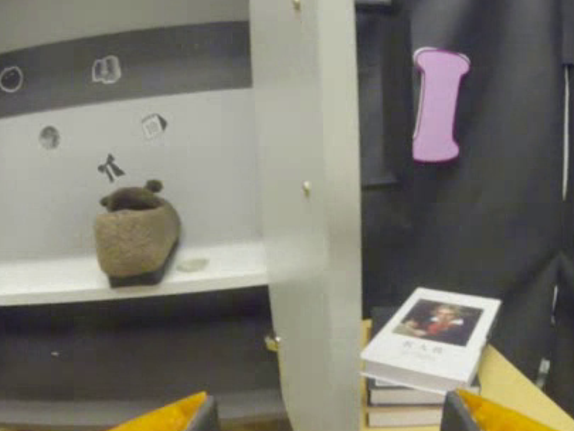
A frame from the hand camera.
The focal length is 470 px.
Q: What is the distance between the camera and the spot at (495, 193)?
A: 1.000 m
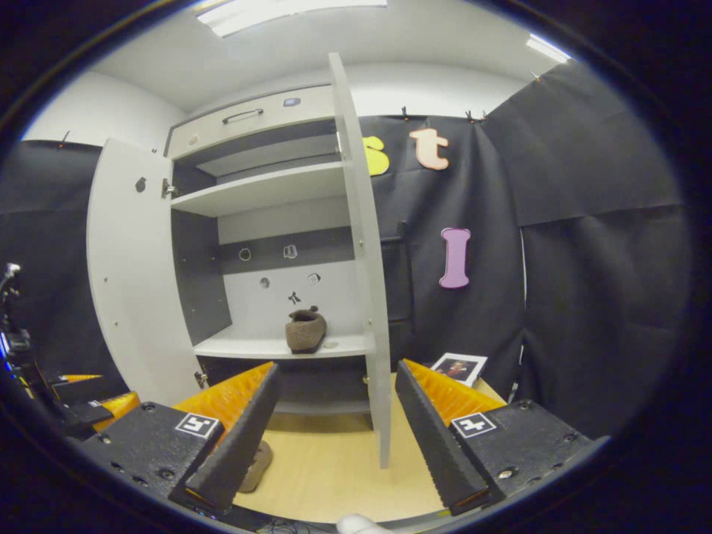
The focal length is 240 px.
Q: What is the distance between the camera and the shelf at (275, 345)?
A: 0.535 m
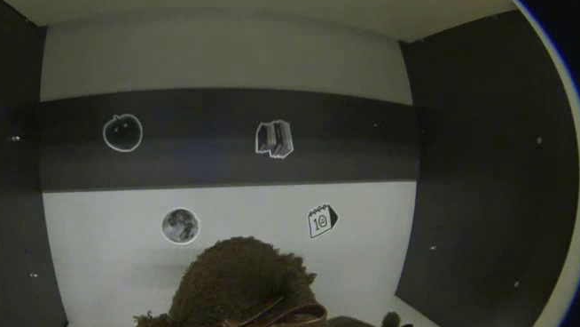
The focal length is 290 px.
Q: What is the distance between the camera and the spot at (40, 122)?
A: 0.216 m
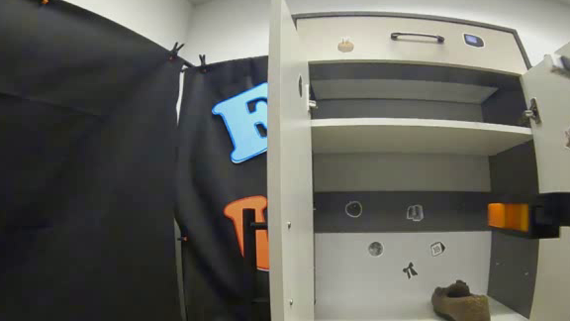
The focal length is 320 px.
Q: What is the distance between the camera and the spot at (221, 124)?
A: 1.245 m
